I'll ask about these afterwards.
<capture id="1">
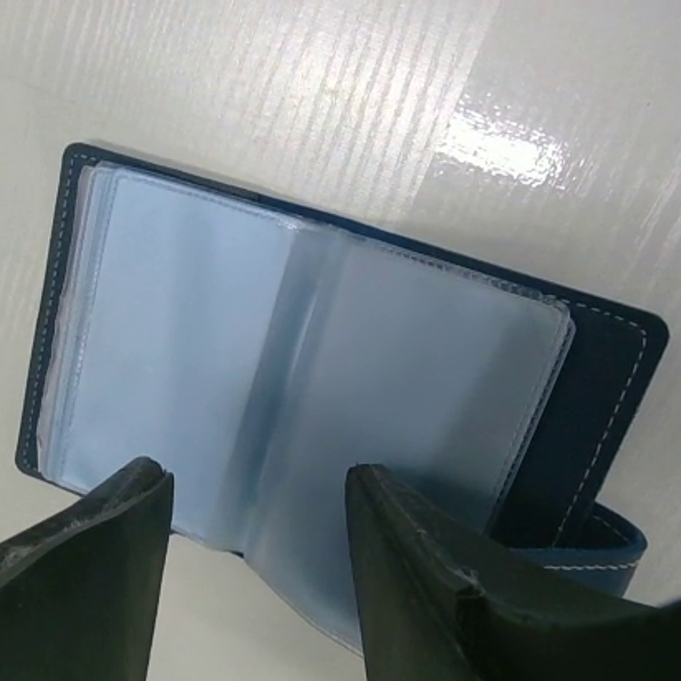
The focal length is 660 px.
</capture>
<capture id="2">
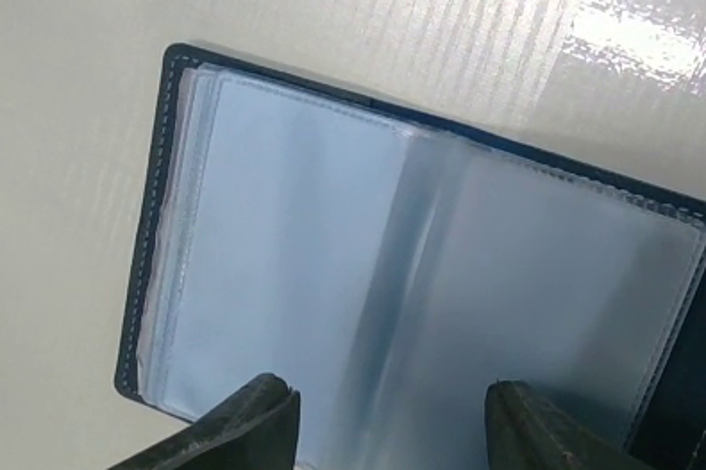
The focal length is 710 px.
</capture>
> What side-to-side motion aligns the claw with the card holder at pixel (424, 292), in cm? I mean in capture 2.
It comes to 0.6 centimeters to the right.
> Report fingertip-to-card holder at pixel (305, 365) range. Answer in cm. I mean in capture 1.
The card holder at pixel (305, 365) is 3.6 centimeters away.
